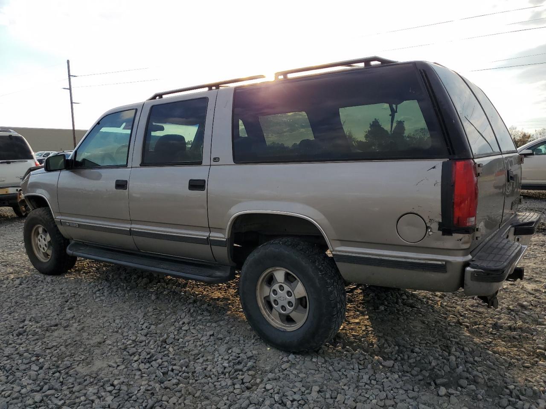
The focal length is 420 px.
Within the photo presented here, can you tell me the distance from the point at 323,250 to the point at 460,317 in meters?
1.41

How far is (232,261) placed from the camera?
11.3 feet

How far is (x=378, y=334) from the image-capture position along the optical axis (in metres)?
3.32

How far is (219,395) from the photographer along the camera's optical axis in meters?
2.65

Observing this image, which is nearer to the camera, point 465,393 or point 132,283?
point 465,393

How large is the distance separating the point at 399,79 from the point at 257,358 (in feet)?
7.19

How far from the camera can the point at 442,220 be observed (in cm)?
240

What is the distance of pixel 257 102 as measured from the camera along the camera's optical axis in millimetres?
3322

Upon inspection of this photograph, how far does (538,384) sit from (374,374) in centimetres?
100

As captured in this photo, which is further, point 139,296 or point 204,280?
point 139,296

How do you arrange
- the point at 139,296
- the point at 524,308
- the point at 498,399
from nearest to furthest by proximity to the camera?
the point at 498,399 < the point at 524,308 < the point at 139,296

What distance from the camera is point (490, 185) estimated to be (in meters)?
2.71

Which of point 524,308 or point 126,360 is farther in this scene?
point 524,308

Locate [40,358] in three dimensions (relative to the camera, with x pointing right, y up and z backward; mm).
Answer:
(-1746, -1160, -3115)

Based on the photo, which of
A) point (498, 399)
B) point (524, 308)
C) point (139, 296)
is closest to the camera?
point (498, 399)

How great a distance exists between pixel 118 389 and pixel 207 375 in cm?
59

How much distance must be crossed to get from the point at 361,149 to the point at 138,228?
2291 mm

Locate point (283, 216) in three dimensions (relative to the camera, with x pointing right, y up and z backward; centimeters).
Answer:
(8, -9, -316)

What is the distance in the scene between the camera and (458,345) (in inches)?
122

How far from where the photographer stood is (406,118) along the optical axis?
2.59 m

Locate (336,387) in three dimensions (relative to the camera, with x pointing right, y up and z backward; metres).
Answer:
(0.41, -1.17, -2.66)

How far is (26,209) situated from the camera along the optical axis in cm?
1044

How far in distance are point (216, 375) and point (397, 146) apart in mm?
1953
